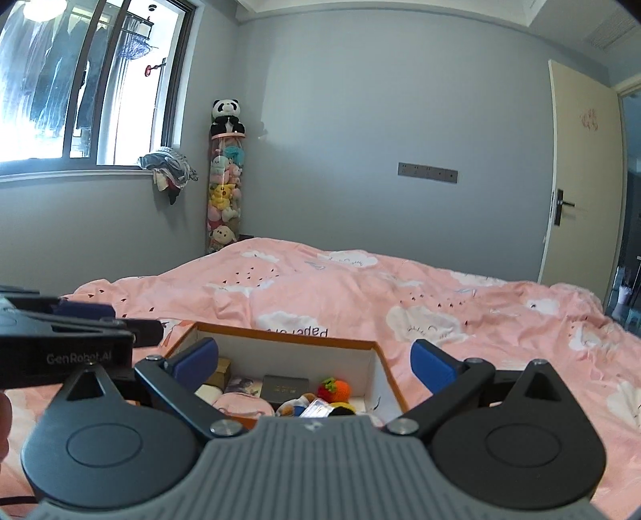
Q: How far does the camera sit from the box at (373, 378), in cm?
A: 45.5 cm from the camera.
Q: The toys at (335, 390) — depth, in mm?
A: Approximately 453 mm.
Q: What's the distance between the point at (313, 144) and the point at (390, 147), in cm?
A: Just about 55.1 cm.
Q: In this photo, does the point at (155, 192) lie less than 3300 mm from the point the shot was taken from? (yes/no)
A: yes
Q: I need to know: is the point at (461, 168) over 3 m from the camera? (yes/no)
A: no
